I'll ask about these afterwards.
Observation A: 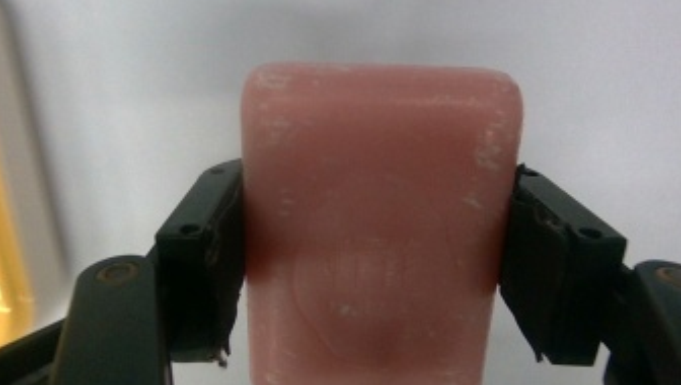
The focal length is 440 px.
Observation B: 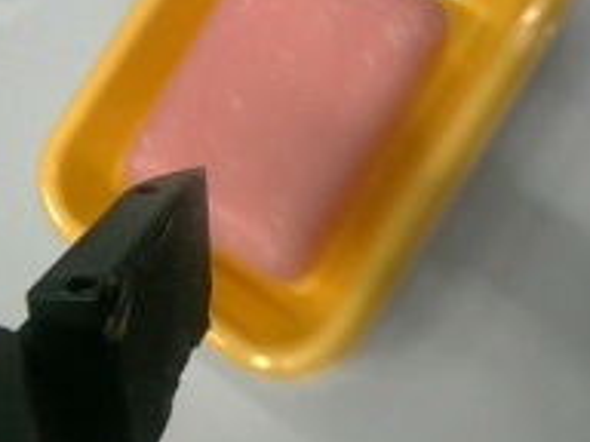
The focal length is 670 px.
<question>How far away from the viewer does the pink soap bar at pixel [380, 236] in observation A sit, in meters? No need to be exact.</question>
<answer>0.07</answer>
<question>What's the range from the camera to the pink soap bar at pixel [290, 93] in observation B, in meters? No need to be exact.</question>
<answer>0.15</answer>
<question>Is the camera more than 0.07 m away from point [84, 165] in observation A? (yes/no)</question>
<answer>Yes.</answer>
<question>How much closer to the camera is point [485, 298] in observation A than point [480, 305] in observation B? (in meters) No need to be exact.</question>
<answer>0.10</answer>
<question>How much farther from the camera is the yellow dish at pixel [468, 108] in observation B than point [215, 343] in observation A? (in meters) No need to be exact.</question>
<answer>0.08</answer>
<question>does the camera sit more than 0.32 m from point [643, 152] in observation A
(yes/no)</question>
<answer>No.</answer>
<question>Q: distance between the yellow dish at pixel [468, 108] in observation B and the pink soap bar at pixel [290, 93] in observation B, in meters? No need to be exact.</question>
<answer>0.04</answer>
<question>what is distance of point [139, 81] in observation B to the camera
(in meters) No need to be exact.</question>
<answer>0.18</answer>
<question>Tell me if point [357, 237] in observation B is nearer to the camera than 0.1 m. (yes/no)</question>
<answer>No.</answer>
